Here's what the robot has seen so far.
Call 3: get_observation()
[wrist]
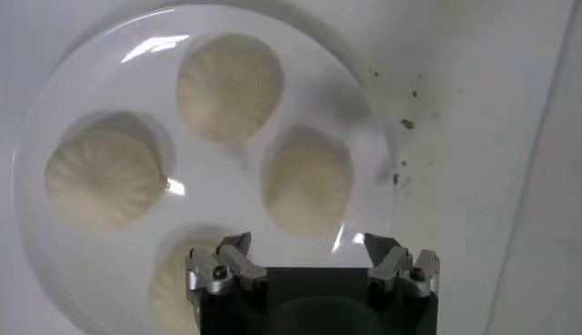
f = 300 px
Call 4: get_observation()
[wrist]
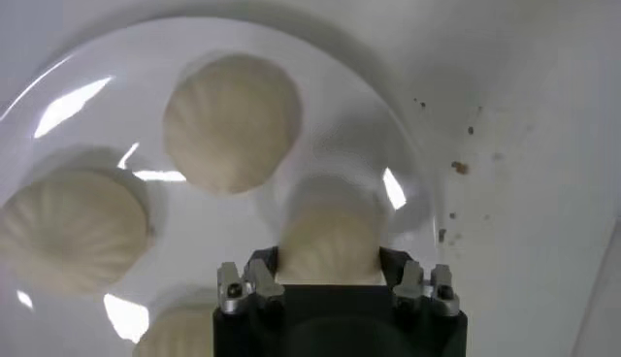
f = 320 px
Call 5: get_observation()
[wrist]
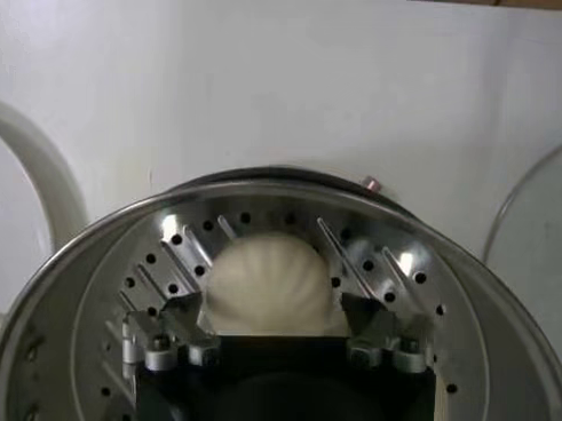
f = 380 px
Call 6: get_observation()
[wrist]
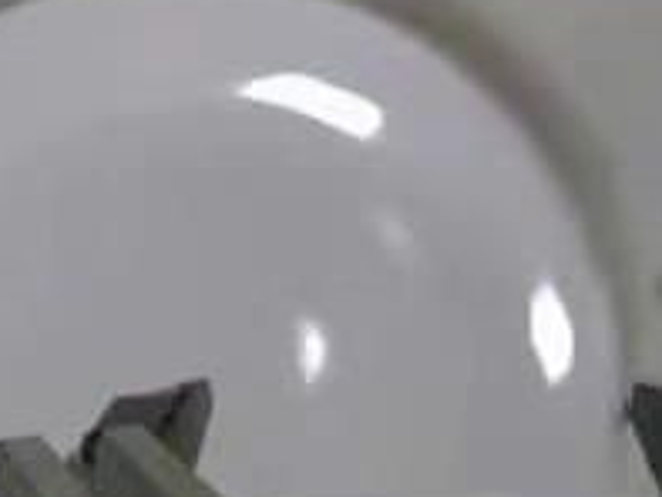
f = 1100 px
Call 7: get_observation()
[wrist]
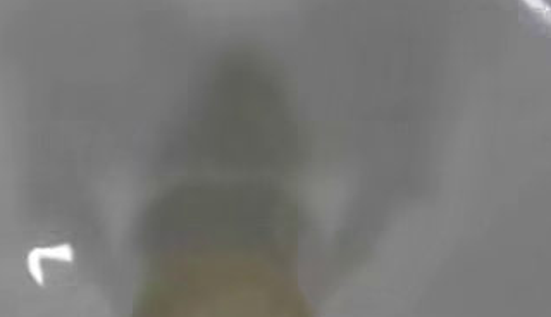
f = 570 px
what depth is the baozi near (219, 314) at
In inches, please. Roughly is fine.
Approximately 9 inches
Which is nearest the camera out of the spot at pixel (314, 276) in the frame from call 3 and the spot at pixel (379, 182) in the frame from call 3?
The spot at pixel (314, 276) in the frame from call 3
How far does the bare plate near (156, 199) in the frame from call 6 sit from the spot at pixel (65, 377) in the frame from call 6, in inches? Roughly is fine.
Approximately 3 inches
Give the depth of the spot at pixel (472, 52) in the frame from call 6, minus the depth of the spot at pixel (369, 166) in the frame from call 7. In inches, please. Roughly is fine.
6 inches
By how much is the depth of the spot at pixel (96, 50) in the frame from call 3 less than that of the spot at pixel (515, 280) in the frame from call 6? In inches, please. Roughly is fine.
7 inches
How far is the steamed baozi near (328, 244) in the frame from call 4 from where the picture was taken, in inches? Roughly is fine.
Approximately 8 inches
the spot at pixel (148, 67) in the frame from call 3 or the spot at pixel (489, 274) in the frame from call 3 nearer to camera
The spot at pixel (148, 67) in the frame from call 3
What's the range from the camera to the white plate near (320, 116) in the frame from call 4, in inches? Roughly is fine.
Approximately 9 inches
